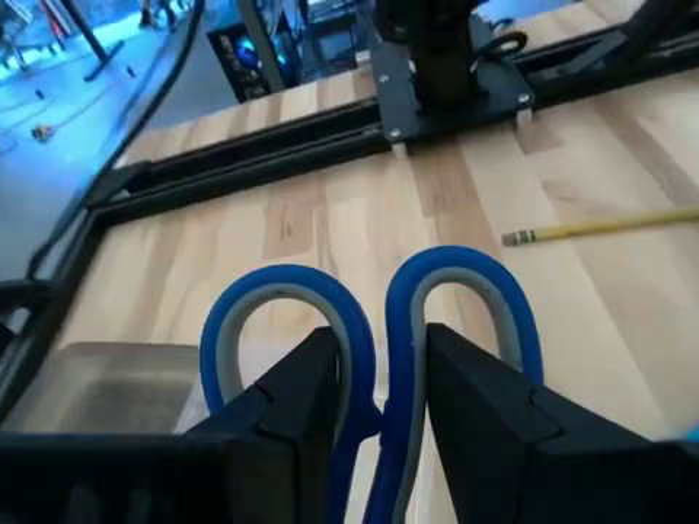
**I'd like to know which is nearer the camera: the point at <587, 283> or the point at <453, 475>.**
The point at <453, 475>

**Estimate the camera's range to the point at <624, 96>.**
38.1 cm

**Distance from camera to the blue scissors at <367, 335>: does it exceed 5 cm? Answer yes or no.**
Yes

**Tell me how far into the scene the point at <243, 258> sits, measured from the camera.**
38.1 cm

